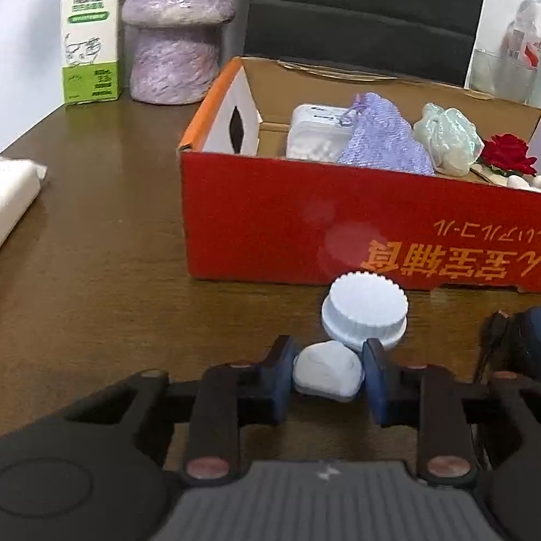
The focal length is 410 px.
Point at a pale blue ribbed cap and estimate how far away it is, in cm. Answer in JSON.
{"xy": [365, 313], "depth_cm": 17.6}
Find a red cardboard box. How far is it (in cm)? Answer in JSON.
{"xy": [311, 220], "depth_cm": 17.6}
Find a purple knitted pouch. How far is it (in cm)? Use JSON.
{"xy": [383, 137], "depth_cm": 27.7}
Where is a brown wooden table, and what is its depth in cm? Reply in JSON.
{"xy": [103, 220], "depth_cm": 22.9}
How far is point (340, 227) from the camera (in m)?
0.18
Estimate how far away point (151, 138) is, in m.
0.34
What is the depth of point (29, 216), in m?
0.22
